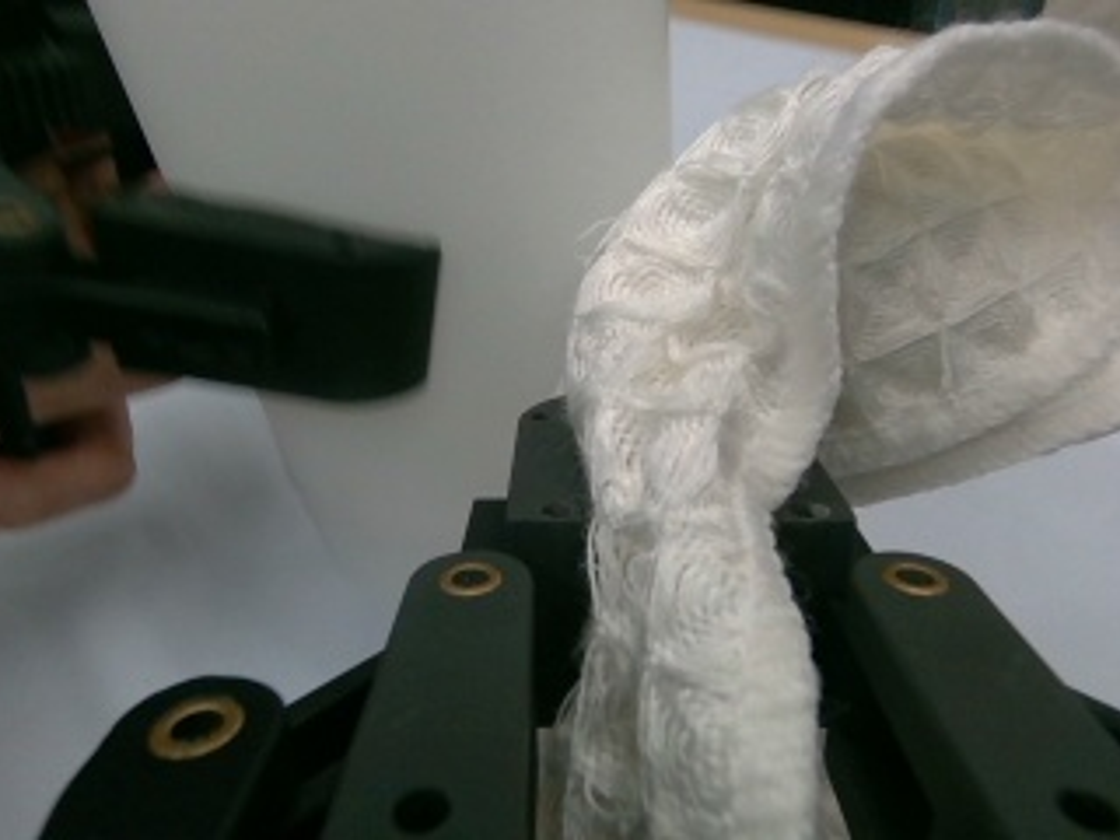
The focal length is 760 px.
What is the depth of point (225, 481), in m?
0.246
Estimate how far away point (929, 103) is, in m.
0.085
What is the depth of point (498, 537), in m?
0.084
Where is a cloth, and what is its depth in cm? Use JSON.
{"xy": [873, 285], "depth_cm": 11.3}
